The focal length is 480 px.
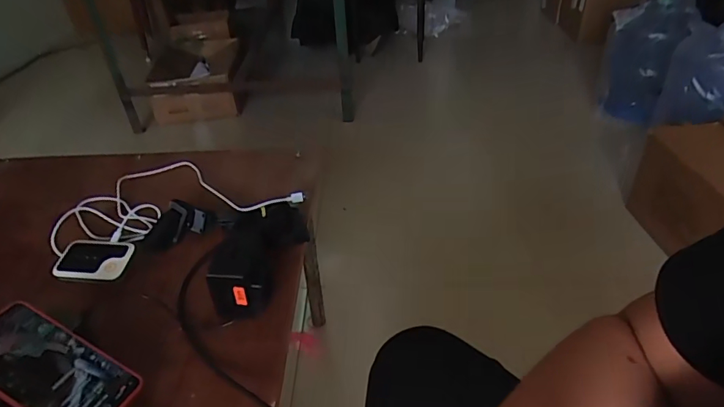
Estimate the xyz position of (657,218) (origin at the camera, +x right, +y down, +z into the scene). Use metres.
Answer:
(0.931, 0.047, 1.518)

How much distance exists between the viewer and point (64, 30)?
59.42 inches

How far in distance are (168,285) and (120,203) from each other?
0.731 ft

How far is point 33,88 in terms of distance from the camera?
166.8 centimetres

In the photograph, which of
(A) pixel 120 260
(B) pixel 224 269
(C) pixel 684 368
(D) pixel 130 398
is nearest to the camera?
(C) pixel 684 368

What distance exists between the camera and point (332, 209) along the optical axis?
1.16 m

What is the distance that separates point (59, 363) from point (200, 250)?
8.40 inches

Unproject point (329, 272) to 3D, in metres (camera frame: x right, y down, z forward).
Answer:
(-0.082, 0.177, 1.237)

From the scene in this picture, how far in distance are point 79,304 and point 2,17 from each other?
1.39 m

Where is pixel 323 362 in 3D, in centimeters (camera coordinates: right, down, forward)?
(-8.9, 36.3, 110.2)

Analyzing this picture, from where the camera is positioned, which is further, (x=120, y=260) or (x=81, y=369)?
(x=120, y=260)

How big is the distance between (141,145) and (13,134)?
1.403 ft

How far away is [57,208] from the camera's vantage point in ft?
2.45

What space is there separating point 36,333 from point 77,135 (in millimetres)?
1586

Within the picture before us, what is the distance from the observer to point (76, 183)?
0.78m

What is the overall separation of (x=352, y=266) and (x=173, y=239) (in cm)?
65.0

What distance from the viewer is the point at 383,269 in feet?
4.26

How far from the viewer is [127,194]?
2.465 feet

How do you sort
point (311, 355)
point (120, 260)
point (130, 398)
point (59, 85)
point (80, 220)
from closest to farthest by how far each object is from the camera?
point (130, 398)
point (120, 260)
point (80, 220)
point (311, 355)
point (59, 85)

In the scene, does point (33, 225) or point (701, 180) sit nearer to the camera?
point (33, 225)

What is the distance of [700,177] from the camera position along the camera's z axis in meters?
1.49

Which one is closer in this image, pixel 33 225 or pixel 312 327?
pixel 33 225

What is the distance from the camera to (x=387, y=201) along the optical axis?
1.22 m
